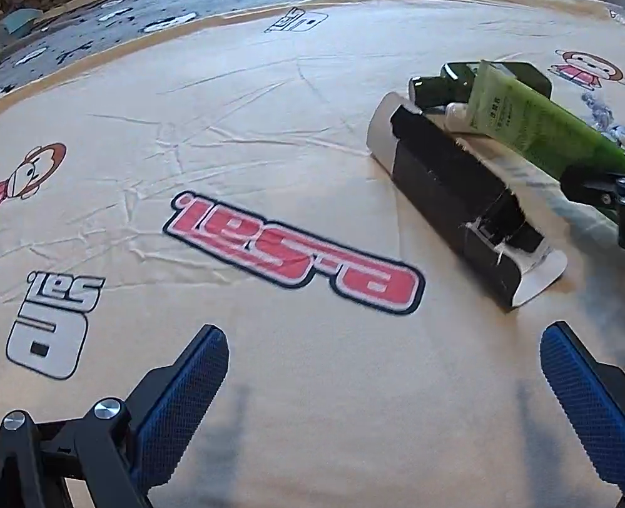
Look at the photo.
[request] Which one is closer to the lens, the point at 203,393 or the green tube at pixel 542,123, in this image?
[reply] point at 203,393
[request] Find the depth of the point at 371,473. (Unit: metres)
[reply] 0.117
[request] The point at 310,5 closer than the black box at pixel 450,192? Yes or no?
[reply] no
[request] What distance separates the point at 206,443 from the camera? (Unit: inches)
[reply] 5.1
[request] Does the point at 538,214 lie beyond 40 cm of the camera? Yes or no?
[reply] no
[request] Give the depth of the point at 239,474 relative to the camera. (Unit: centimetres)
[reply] 12.1
